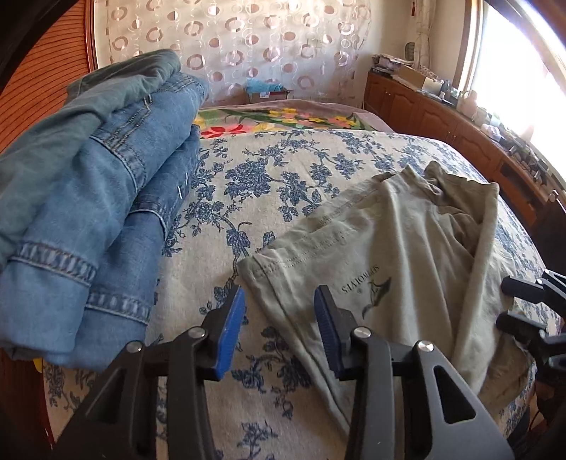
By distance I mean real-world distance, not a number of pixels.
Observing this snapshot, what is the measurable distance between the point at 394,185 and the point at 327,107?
1.16 meters

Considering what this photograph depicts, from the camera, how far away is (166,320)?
121mm

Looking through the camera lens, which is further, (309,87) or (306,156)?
(309,87)

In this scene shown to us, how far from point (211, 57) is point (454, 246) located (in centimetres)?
193.3

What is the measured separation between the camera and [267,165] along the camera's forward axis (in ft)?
0.76

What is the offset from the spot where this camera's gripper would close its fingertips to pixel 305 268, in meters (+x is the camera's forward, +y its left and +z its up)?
(0.015, -0.017, 0.012)

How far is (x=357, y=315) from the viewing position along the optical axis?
120 mm

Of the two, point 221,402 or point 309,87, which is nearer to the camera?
point 221,402

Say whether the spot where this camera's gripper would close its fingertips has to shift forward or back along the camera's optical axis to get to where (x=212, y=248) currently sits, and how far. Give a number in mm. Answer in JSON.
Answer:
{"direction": "forward", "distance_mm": 29}

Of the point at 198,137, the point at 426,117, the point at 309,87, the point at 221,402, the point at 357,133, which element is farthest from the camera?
the point at 309,87

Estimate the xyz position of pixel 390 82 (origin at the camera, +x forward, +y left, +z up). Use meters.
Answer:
(1.365, -0.947, 1.317)

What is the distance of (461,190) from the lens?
0.19m

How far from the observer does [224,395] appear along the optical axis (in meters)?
0.10

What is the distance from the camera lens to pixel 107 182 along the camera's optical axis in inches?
3.44

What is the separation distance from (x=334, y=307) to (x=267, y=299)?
0.05m

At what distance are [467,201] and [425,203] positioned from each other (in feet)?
0.22

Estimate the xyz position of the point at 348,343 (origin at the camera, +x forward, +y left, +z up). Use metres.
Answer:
(0.071, -0.025, -0.040)

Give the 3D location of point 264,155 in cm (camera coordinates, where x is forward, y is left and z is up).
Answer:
(24.5, 1.9, 9.4)

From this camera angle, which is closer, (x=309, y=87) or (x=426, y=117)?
(x=426, y=117)

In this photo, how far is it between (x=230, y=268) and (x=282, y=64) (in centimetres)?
194.9

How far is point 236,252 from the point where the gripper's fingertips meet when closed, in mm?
48

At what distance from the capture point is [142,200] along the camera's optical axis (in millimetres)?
128

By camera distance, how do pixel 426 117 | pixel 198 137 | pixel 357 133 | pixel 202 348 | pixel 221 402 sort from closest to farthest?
1. pixel 202 348
2. pixel 221 402
3. pixel 198 137
4. pixel 357 133
5. pixel 426 117

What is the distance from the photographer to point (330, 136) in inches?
11.45

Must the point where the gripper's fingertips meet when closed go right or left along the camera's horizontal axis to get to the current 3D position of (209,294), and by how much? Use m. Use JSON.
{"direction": "left", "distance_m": 0.047}

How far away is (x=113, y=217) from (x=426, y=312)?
19.7 centimetres

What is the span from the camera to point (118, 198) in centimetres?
9.6
